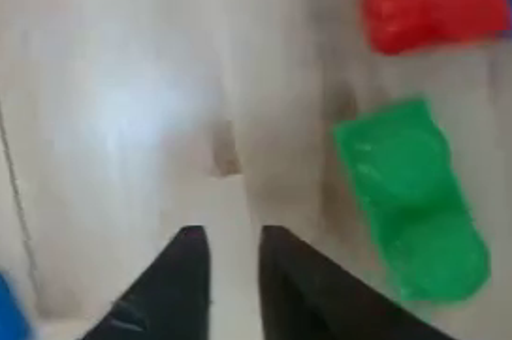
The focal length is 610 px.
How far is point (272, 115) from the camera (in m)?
0.216
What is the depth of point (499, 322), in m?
0.210
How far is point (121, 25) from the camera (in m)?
0.221
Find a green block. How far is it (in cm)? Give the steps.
Pixel: (392, 145)
Opposite edges: (380, 112), (449, 300)
Span in the image = sqrt((449 - 380)**2 + (300 - 112)**2) = 200 px
Physical span ~ 5.9 cm
Distance = focal length * physical span / span in the image = 610 * 5.9 / 200 = 18.0 cm
